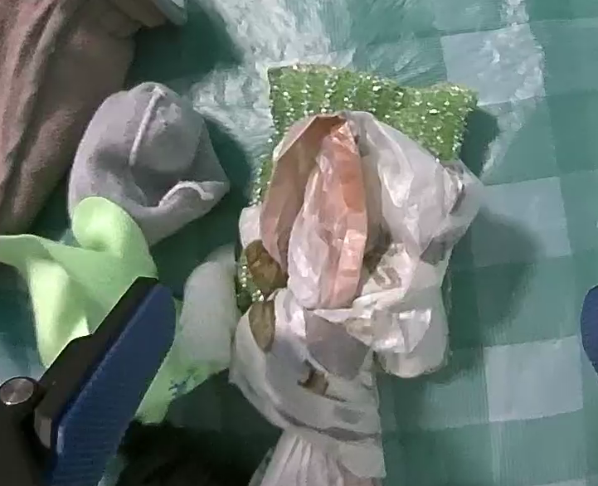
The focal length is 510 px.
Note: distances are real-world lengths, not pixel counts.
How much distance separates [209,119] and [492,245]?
12.0 cm

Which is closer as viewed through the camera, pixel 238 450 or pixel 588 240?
pixel 588 240

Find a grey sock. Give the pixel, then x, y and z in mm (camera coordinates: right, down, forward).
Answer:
[148, 155], at (-51, -28, 166)

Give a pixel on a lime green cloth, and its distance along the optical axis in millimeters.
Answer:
(82, 263), 160 millimeters

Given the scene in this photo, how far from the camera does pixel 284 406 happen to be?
0.15 metres

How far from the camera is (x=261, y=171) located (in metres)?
0.18

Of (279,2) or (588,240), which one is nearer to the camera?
(588,240)

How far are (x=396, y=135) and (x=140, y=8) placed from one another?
10.9 centimetres

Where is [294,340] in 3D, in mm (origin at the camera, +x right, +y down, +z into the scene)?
(-2, 28, 147)

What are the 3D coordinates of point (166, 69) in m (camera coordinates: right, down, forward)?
(-0.059, -0.072, 0.206)

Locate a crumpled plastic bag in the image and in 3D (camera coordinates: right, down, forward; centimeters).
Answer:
[357,238], at (1.6, -0.1, 14.0)

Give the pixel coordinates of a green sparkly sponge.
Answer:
[363,105]

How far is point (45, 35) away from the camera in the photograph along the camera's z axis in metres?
0.17

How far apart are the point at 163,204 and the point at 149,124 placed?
2.7 cm

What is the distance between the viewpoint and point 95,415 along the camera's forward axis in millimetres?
85

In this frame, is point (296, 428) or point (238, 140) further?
point (238, 140)

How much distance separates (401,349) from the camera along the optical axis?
0.14 meters

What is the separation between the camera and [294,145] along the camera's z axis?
0.471 feet

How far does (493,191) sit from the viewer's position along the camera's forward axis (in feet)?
0.57

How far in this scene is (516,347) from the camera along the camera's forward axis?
17.1 centimetres

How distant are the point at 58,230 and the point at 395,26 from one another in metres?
0.17
